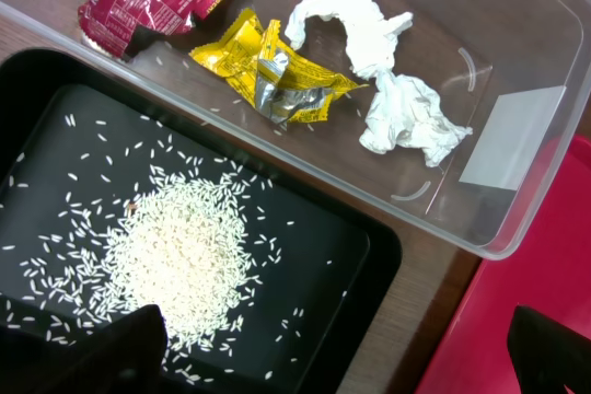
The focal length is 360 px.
the red wrapper near <112, 18> distance from viewpoint (cm) = 21.4
EE vertical move in image to aim at the black tray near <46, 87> = up
the yellow wrapper near <289, 87> approach depth from the jaw tips (cm) = 17.9
lateral and vertical end effector move to the yellow wrapper near <289, 87> (cm; use signs: + is right and up) = -3.4, 3.4
claw alignment to the red wrapper near <112, 18> (cm; use signs: + is right and up) = -13.9, 7.7
distance from camera to the black tray (cm) = 22.0
